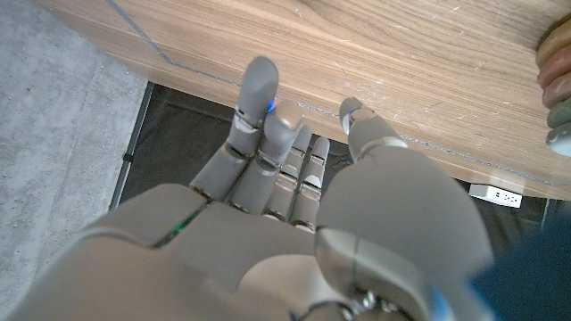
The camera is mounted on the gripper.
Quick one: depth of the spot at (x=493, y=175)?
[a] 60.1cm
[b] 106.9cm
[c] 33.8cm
a
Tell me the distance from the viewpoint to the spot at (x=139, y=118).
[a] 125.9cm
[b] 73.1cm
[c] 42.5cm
b
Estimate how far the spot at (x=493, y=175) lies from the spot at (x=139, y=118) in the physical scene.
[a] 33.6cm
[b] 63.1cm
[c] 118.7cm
c
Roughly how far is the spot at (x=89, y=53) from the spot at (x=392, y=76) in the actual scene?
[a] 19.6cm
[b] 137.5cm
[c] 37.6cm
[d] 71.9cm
d
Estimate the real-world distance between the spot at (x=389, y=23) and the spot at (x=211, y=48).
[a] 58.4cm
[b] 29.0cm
b
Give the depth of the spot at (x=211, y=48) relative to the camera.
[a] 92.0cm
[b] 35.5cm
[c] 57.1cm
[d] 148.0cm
b
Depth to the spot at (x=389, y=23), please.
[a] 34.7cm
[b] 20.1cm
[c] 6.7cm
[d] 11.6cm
b
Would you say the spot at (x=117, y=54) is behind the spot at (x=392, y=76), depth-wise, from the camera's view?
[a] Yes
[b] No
a
